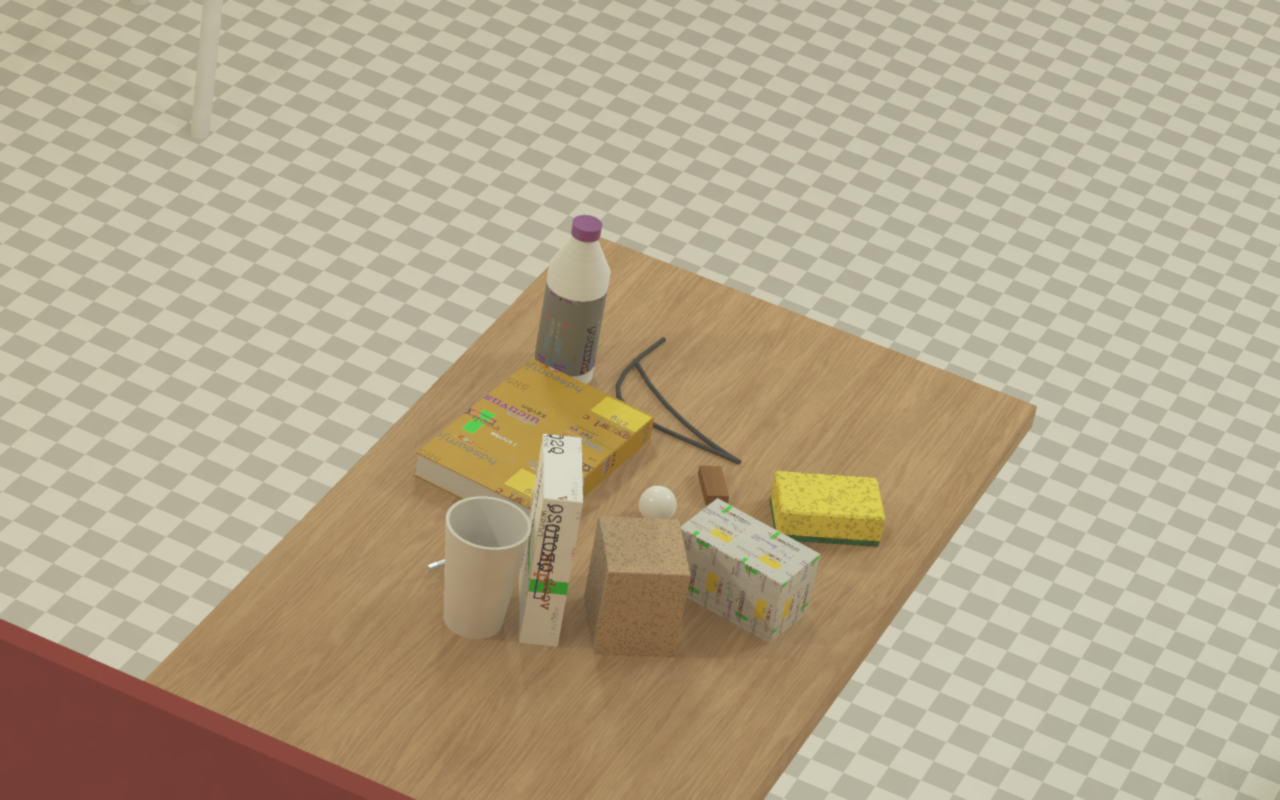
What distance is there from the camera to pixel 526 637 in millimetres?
3679

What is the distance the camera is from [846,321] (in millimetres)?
5719

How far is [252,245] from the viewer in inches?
222.47

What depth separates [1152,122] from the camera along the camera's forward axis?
20.692ft

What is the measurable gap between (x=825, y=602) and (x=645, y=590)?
0.231 m

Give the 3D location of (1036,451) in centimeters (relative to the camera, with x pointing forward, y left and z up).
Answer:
(552.7, -54.9, -7.1)

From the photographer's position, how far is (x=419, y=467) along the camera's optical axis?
386.0cm

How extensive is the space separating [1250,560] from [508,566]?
78.92 inches

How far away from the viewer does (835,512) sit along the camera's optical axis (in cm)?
386.0

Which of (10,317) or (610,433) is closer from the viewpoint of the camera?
(610,433)

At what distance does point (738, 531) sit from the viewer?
3.752m

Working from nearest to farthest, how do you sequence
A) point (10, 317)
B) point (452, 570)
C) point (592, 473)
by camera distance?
point (452, 570)
point (592, 473)
point (10, 317)

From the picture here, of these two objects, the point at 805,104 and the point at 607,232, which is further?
the point at 805,104

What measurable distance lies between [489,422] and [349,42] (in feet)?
7.623

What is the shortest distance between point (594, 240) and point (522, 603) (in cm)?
43.0

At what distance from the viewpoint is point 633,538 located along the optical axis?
3.676 metres

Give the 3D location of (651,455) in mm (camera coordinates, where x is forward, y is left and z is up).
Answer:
(3952, -11, -55)
